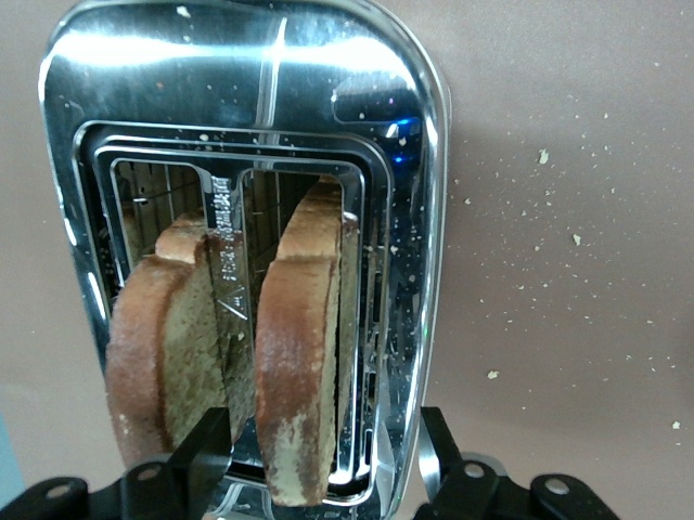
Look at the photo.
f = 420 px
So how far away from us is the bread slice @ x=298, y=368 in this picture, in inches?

around 4.4 in

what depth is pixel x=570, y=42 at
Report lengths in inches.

around 10.2 in

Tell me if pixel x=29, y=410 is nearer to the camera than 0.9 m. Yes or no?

yes

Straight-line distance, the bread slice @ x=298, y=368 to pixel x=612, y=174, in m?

around 0.270 m

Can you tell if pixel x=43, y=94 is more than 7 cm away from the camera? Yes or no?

yes

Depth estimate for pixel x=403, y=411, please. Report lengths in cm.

around 17.1 cm

